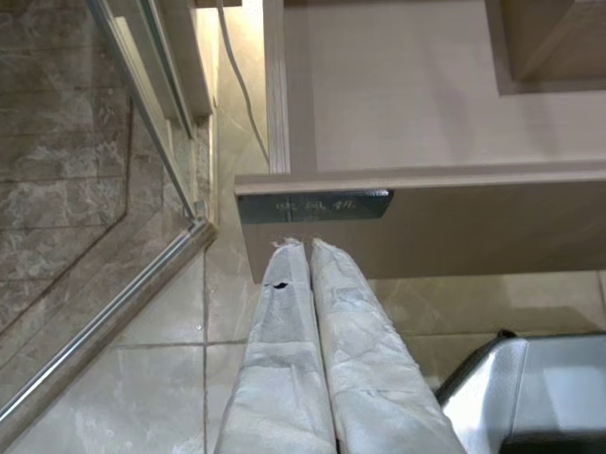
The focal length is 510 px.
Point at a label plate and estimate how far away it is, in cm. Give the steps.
Location: (315, 206)
Opposite edges: (238, 210), (391, 203)
Span in pixels = √((391 - 238)² + (210 - 203)²) = 153 px
True span ≈ 9.7 cm
Depth = focal length · true span / span in pixels = 510 · 9.7 / 153 = 32.3 cm
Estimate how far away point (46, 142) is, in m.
0.776
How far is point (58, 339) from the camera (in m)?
0.683
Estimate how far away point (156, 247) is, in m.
0.710
